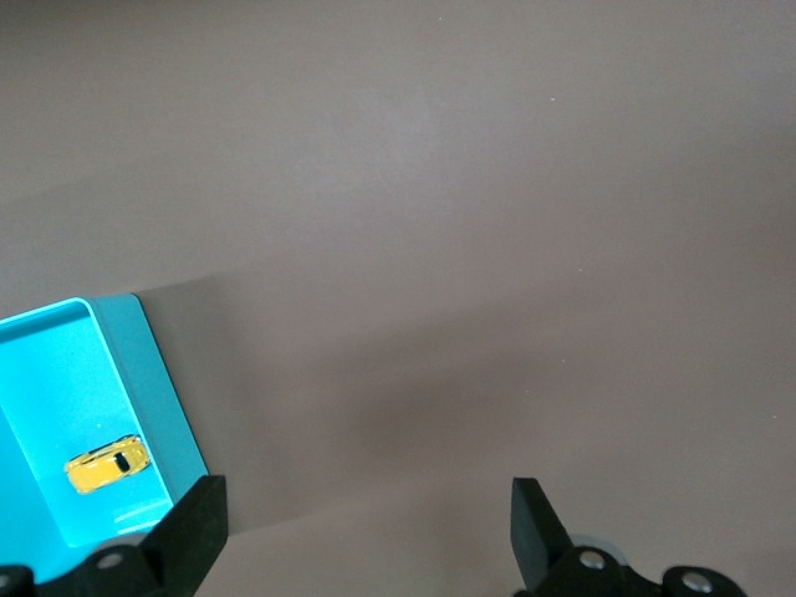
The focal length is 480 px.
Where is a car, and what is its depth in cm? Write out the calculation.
Position in the image: (120, 459)
Edges: (100, 447), (115, 482)
Size in the image = sqrt((115 - 100)^2 + (482 - 447)^2) = 38 px
Actual size: about 4.6 cm
Depth = focal length * actual size / size in the image = 480 * 4.6 / 38 = 58.1 cm
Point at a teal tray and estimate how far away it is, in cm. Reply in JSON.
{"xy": [83, 378], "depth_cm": 60.3}
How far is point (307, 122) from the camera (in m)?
0.550
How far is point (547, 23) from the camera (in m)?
0.528
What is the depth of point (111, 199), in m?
0.568
